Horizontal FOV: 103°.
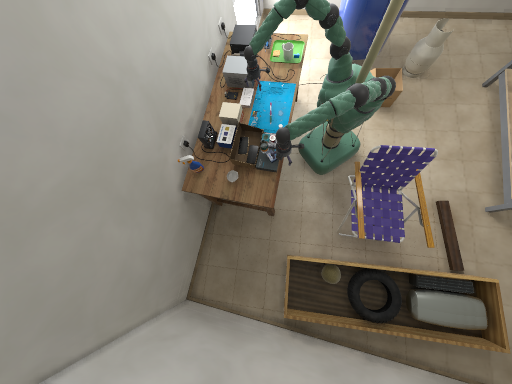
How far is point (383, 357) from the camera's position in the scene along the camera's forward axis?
1.68 m

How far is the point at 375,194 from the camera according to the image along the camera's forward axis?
5.678ft

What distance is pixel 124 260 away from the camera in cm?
112.1

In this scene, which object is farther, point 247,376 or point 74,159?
point 247,376

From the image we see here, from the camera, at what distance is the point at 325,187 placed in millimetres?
2142

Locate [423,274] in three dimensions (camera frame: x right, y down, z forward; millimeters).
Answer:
(1460, 719, 1782)

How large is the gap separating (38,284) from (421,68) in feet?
10.91

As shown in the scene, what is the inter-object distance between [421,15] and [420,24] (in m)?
0.10

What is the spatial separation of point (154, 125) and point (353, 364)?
2086mm

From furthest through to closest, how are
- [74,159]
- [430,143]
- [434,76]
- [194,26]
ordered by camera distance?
[434,76] → [430,143] → [194,26] → [74,159]

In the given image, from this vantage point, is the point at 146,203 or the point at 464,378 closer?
the point at 146,203

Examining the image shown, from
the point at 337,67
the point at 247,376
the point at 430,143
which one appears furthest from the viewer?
the point at 430,143

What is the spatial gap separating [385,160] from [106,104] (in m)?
1.65

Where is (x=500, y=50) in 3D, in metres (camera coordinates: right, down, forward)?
(2.689, -1.556, 2.249)

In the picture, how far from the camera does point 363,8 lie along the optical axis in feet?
5.97

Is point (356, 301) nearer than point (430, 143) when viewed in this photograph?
Yes

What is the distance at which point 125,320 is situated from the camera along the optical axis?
1.21 m

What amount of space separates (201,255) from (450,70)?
3.40 m

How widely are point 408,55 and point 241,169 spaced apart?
2.30 metres

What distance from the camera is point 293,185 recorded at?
2193 millimetres

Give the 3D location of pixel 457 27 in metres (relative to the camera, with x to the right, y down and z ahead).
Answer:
(2.352, -1.920, 2.387)

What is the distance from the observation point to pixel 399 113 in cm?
222.9

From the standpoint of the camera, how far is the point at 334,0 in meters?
2.51
